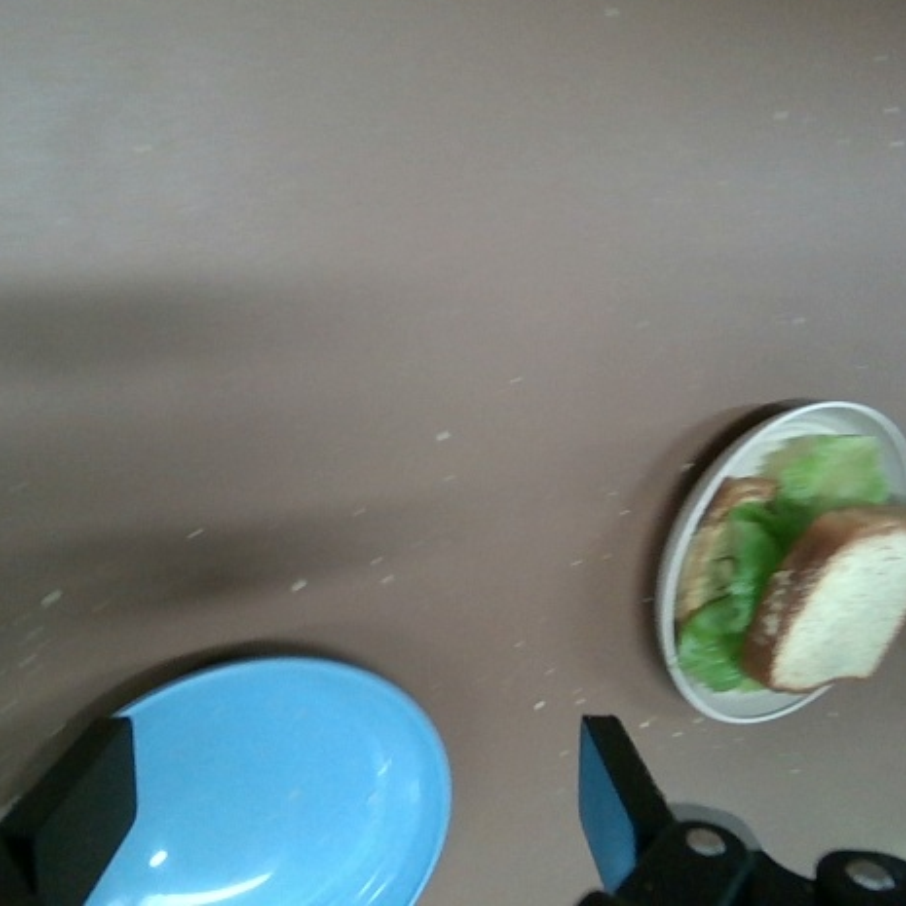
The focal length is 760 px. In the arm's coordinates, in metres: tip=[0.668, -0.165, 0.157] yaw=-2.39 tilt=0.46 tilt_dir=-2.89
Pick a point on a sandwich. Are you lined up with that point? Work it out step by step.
Sandwich: at (821, 591)
Spot straight below the gripper: (219, 490)
Error right in the image ≈ 0.263 m
Error up in the image ≈ -0.068 m
Image right, in the arm's axes = (cos(yaw), sin(yaw)) = (cos(-2.39), sin(-2.39)) = (-0.731, -0.683)
Image up, in the arm's axes = (-sin(yaw), cos(yaw)) = (0.683, -0.731)
Move = error right × image right + error up × image up = 0.263 × (-0.731, -0.683) + (-0.068) × (0.683, -0.731) = (-0.239, -0.130) m
Goal = tip + move = (0.668, -0.165) + (-0.239, -0.130) = (0.429, -0.295) m
Length of the move = √((-0.239)² + (-0.130)²) = 0.272 m
Lined up (within 0.02 m)? 0.272 ≥ 0.02, so no
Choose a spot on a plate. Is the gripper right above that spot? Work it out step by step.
Plate: at (749, 708)
Spot straight below the gripper: (219, 490)
Error right in the image ≈ 0.296 m
Error up in the image ≈ -0.182 m
Image right, in the arm's axes = (cos(yaw), sin(yaw)) = (cos(-2.39), sin(-2.39)) = (-0.731, -0.683)
Image up, in the arm's axes = (-sin(yaw), cos(yaw)) = (0.683, -0.731)
Move = error right × image right + error up × image up = 0.296 × (-0.731, -0.683) + (-0.182) × (0.683, -0.731) = (-0.341, -0.069) m
Goal = tip + move = (0.668, -0.165) + (-0.341, -0.069) = (0.327, -0.234) m
Length of the move = √((-0.341)² + (-0.069)²) = 0.348 m
Lined up (within 0.02 m)? 0.348 ≥ 0.02, so no
